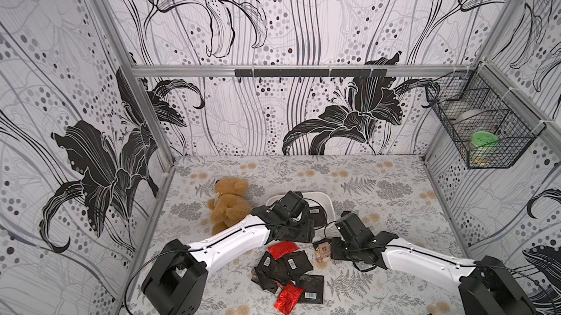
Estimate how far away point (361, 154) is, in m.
1.259
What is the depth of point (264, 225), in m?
0.591
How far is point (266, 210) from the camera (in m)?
0.639
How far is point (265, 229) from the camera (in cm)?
58.5
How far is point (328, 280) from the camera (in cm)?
88.2
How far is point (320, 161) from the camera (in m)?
1.229
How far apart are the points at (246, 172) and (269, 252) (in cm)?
41.2
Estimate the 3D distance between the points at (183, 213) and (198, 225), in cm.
9.0
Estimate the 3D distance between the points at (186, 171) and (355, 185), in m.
0.736
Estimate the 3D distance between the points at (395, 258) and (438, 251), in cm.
47.0
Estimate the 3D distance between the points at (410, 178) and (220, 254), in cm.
94.3
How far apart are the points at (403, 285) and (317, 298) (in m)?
0.284
